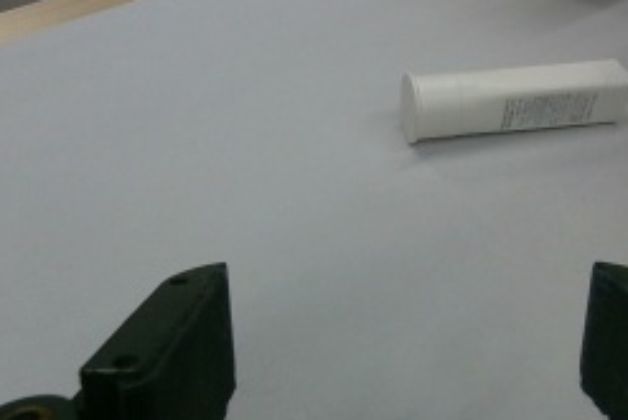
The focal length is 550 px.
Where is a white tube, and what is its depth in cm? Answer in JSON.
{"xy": [560, 95], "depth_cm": 21.4}
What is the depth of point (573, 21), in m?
0.29
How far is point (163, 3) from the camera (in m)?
0.32
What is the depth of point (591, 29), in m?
0.29
